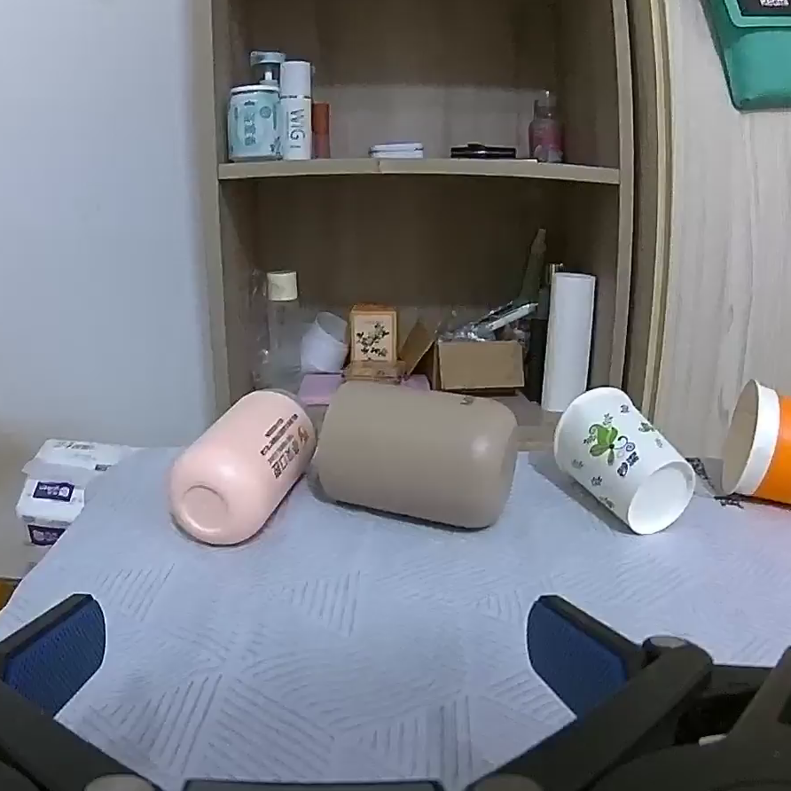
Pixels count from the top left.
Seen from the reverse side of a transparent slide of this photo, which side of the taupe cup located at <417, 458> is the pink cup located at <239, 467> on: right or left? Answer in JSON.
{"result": "right"}
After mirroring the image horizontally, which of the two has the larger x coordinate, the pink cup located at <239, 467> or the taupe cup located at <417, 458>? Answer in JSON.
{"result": "the pink cup"}
